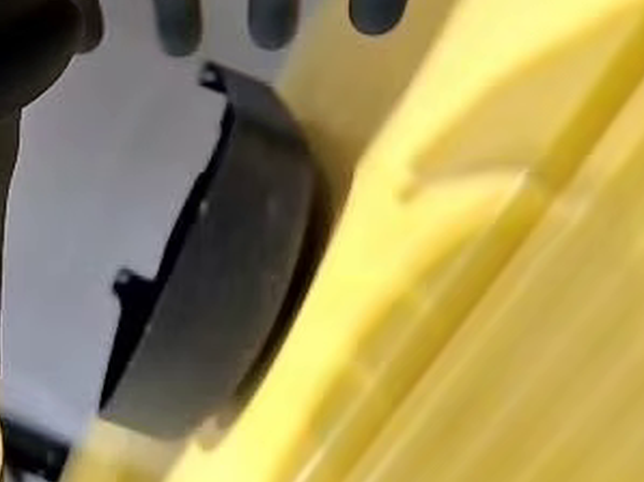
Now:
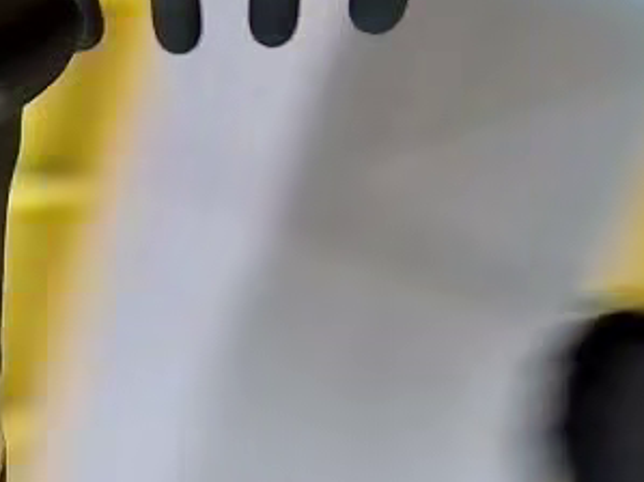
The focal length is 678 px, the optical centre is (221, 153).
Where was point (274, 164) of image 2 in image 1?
out of view
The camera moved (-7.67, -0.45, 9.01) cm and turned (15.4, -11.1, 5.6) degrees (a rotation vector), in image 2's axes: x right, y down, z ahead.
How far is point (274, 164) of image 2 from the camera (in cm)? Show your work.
Match in image 1: out of view, so can't triangulate
Depth ≈ 79.0 cm
